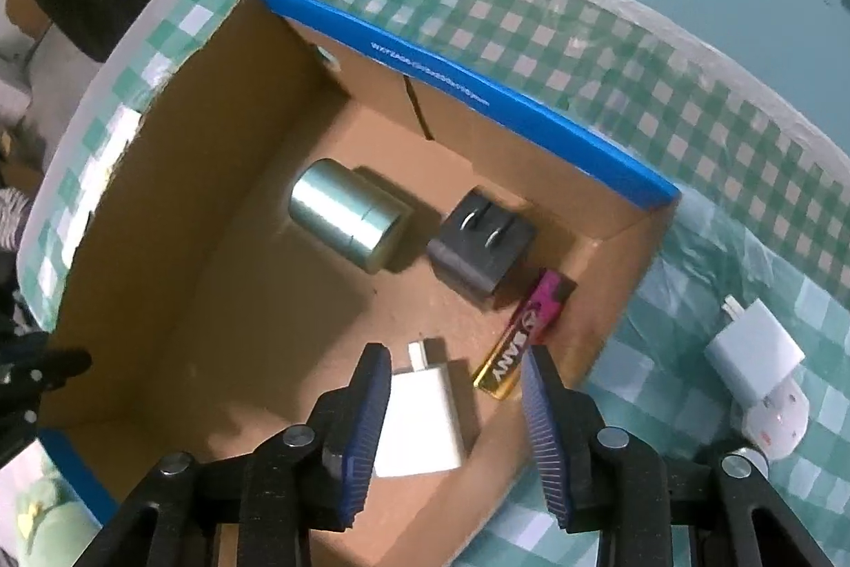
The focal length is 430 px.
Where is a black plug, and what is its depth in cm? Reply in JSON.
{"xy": [480, 246], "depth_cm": 18.8}
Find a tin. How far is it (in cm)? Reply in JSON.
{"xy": [349, 215], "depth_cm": 21.9}
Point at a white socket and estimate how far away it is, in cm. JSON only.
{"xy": [777, 419], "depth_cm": 20.5}
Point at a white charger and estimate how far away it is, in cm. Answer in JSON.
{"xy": [422, 425], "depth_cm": 21.4}
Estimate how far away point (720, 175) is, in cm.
58.6
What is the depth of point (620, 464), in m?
0.067
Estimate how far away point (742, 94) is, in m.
0.572
